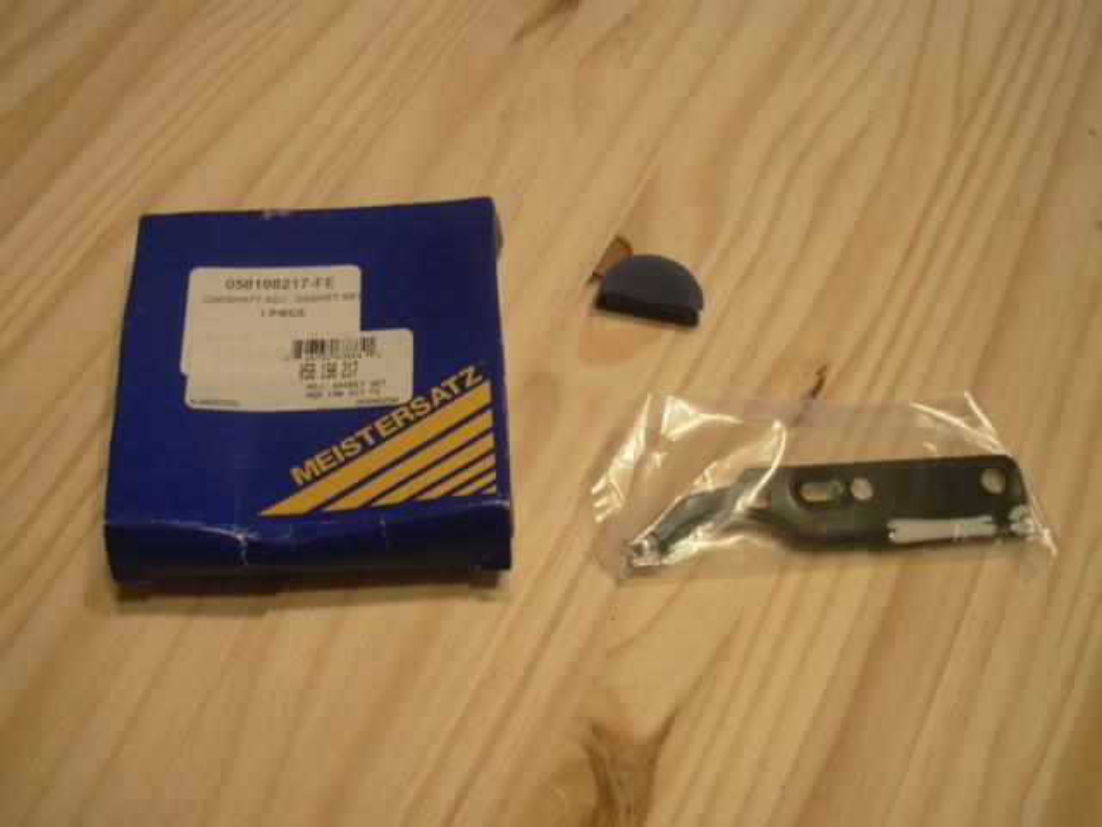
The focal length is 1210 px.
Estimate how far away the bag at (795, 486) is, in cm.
36.6
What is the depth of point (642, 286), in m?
0.396
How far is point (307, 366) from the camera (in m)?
0.348
